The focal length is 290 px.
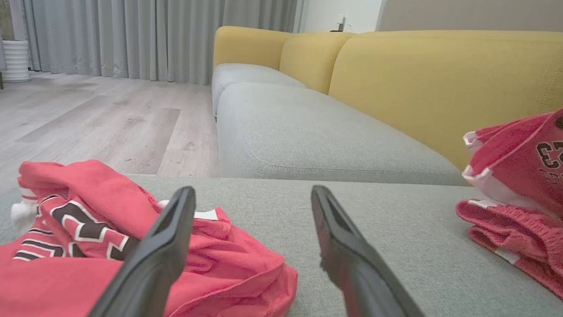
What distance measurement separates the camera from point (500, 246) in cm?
31.6

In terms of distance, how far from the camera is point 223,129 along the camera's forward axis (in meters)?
1.04

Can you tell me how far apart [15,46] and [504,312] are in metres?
3.46

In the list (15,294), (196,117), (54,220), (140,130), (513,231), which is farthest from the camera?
(196,117)

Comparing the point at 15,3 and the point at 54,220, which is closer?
the point at 54,220

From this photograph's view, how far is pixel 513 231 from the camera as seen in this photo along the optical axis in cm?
30.3

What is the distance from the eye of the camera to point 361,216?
36.2cm

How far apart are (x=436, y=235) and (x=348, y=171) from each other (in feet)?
1.03

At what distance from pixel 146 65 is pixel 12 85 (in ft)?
4.46

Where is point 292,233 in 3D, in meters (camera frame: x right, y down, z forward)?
(0.011, 0.080, 0.306)

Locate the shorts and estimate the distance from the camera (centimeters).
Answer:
(545, 232), 28.2 centimeters

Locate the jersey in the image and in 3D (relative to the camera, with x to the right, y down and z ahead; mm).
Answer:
(50, 299), at (-139, 85, 156)

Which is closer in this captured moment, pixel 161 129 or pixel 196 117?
pixel 161 129

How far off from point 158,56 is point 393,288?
3.80 m

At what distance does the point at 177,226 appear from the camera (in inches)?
3.09

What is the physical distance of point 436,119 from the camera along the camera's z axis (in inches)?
36.10

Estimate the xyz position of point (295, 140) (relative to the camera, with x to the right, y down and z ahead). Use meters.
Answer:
(0.034, -0.043, 0.704)

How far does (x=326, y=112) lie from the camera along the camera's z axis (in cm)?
100.0

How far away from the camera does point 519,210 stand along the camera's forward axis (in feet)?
1.05
